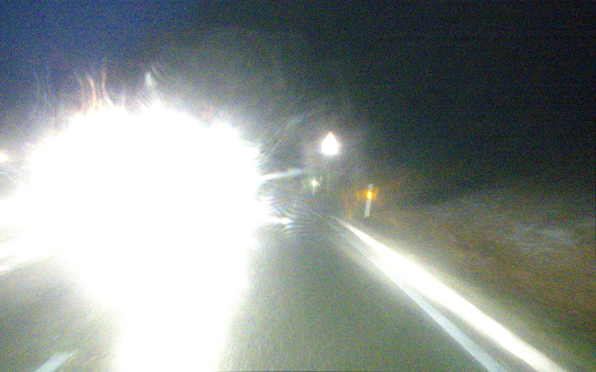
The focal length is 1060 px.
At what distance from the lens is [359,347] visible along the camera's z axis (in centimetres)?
930

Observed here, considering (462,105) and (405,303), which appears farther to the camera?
(462,105)

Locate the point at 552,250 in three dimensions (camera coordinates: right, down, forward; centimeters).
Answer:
(350, 93, 1453)

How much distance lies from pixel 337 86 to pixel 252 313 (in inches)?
1655

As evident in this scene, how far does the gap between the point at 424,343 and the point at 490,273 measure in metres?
5.43

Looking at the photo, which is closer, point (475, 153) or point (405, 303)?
point (405, 303)

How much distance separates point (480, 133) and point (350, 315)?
47.0 metres

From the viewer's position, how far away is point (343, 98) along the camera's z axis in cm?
5309

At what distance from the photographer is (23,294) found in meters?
13.1

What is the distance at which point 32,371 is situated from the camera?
7904 millimetres

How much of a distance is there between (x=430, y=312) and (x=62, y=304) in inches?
162

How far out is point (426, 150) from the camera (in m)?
53.1

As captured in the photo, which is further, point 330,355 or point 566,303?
point 566,303

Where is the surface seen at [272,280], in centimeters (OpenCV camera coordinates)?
(-33, 136, 1473)

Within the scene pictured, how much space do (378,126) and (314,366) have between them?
45.2 metres

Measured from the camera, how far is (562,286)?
1207cm

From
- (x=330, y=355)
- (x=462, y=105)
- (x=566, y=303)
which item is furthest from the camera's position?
(x=462, y=105)

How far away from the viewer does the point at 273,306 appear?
11935mm

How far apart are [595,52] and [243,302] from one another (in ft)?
39.4

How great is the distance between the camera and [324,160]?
53.2 metres

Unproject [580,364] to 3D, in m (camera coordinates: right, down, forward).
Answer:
(2.09, 1.34, 7.84)

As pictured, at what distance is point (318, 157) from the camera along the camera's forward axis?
175 ft

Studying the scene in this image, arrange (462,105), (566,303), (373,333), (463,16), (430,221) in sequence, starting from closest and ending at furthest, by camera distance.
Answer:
(373,333)
(566,303)
(430,221)
(463,16)
(462,105)
